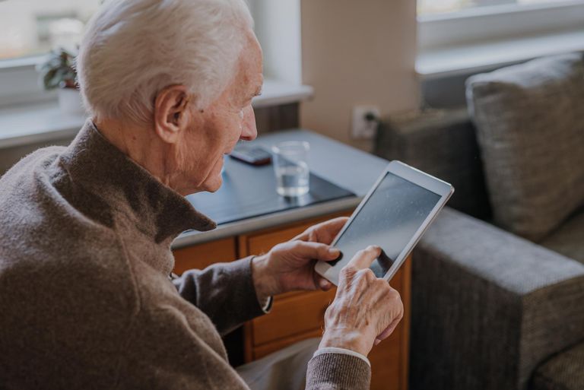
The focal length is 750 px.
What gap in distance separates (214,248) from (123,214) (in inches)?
20.5

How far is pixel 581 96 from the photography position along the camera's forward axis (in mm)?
2107

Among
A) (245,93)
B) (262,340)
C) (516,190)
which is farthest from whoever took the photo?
(516,190)

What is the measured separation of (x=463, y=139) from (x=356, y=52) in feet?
1.26

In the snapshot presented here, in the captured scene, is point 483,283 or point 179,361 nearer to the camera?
point 179,361

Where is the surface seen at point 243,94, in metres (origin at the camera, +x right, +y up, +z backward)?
(-0.07, 0.14, -1.02)

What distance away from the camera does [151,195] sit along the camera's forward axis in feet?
3.12

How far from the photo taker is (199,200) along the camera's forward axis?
60.1 inches

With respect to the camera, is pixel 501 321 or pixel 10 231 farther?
pixel 501 321

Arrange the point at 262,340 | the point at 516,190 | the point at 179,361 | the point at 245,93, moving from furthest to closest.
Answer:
the point at 516,190
the point at 262,340
the point at 245,93
the point at 179,361

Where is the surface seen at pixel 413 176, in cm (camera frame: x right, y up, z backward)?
(20, 3, -124)

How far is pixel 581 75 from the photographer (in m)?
2.14

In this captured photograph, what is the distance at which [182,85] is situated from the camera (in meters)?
0.91

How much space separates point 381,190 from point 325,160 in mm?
502

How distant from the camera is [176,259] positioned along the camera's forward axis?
1.39 metres

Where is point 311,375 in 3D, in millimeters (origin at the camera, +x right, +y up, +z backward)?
(26, -239, -986)

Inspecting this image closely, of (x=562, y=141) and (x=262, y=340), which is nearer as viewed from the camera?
(x=262, y=340)

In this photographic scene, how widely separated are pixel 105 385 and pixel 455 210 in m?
1.33

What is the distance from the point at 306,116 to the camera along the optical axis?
81.3 inches

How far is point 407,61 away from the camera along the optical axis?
216 cm

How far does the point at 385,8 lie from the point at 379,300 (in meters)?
1.21

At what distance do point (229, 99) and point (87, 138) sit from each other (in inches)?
7.6

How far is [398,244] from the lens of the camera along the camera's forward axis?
1164 mm
